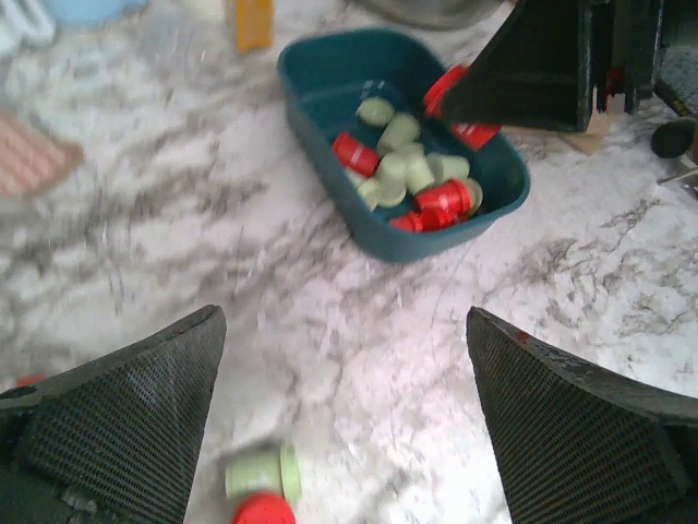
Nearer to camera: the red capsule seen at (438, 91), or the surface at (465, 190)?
The red capsule seen at (438, 91).
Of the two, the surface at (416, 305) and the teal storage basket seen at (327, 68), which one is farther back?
The teal storage basket seen at (327, 68).
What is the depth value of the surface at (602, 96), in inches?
About 7.7 inches.
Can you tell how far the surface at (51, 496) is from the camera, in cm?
About 6.8 centimetres.
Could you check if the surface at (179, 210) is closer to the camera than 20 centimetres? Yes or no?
No.
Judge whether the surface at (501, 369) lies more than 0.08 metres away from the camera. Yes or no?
Yes.
